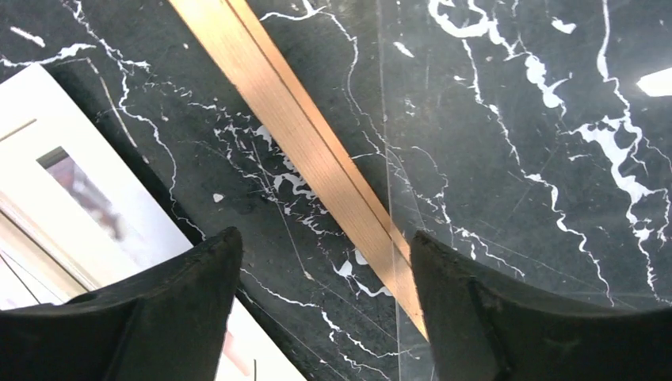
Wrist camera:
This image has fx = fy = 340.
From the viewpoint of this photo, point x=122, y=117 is 13.7 cm away.
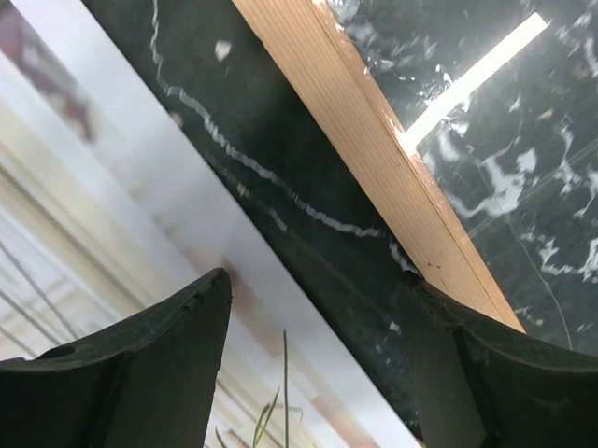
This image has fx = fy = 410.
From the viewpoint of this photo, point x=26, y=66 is 12.3 cm away.
